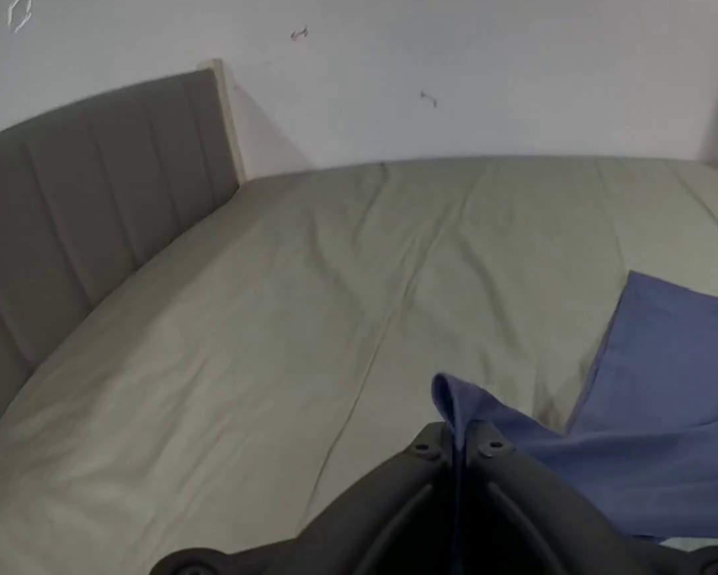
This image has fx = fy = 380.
### Farther one, the point at (494, 387) or the point at (370, 254)? Format: JSON
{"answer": "point at (370, 254)"}

### Farther one, the point at (318, 332) or the point at (276, 467)? Format: JSON
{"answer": "point at (318, 332)"}

### Farther one, the point at (168, 329) or the point at (165, 248)? Format: JSON
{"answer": "point at (165, 248)"}

### The point at (521, 264) closer than 26 centimeters to the lens? Format: JSON
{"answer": false}

